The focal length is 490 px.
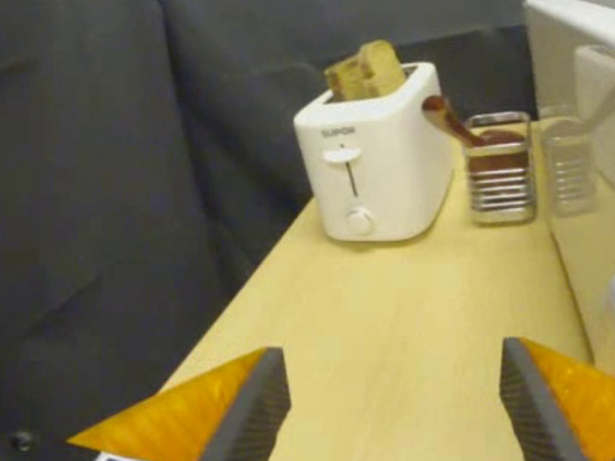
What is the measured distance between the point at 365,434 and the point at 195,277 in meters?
0.65

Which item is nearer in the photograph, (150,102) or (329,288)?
(329,288)

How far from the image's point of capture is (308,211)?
64.9cm

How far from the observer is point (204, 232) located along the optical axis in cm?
93.0

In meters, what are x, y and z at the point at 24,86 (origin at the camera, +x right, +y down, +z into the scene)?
(-0.437, -0.215, 0.601)

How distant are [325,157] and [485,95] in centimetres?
41.3

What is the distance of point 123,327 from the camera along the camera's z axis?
0.78m

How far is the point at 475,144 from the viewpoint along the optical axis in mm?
465

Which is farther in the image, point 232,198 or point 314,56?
point 232,198

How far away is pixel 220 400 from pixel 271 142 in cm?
80.2

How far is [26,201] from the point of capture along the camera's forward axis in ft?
2.07

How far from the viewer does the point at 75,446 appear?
91mm

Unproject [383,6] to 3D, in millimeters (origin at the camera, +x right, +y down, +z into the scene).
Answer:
(118, -417, 700)

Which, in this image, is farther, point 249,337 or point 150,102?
point 150,102

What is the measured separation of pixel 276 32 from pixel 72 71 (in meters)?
0.36

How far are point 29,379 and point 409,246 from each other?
62.4 centimetres

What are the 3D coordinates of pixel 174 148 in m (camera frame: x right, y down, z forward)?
(-0.251, -0.162, 0.857)

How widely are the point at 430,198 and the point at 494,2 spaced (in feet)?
1.40

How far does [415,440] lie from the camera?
0.30 metres

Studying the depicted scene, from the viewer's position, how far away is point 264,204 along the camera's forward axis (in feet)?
3.19

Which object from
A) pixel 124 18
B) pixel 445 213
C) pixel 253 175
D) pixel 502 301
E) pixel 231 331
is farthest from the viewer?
pixel 253 175

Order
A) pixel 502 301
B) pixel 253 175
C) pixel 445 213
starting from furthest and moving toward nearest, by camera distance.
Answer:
pixel 253 175 > pixel 445 213 > pixel 502 301

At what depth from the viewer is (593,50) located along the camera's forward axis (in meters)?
0.18
